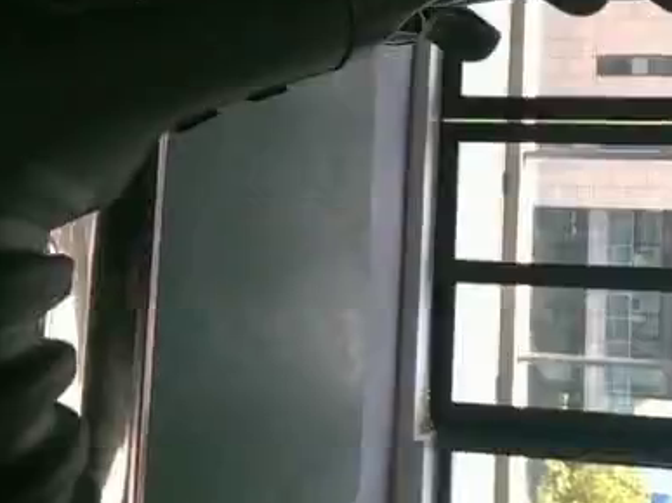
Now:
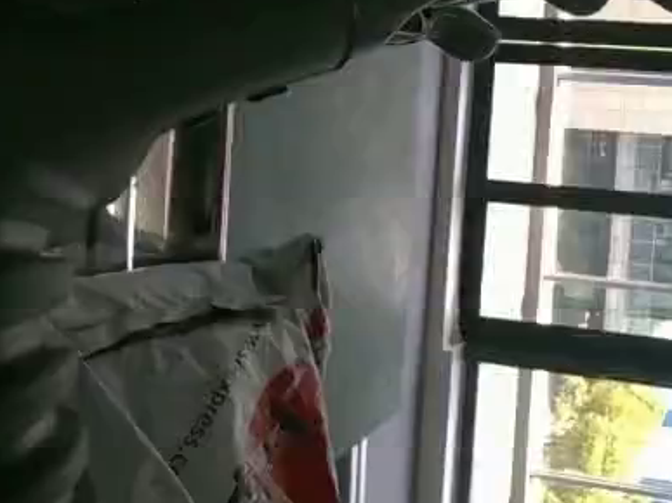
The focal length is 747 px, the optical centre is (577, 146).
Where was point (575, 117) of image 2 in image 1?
[543, 194]
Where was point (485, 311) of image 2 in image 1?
[457, 396]
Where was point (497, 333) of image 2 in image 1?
[471, 419]
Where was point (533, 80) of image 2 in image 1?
[500, 160]
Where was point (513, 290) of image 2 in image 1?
[486, 373]
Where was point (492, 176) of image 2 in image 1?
[460, 256]
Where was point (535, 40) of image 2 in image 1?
[500, 118]
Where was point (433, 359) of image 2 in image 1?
[403, 451]
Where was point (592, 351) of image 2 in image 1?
[572, 433]
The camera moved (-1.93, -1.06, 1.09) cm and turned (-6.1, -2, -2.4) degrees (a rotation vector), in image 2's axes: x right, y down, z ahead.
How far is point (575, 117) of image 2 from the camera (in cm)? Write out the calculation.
Same point in image 1: (543, 194)
Lens distortion: small
Without the rotation = (543, 194) rotated by (6.1, 2, 2.4) degrees = (569, 113)
Disparity in x = 569 - 575 = -6 px, too small to triangulate
Depth by eye ≈ 230.9 cm
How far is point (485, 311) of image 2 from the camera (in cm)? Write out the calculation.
Same point in image 1: (457, 396)
Lens distortion: small
Without the rotation = (457, 396) rotated by (6.1, 2, 2.4) degrees = (478, 305)
Disparity in x = 478 - 485 = -7 px, too small to triangulate
Depth by eye ≈ 236.9 cm
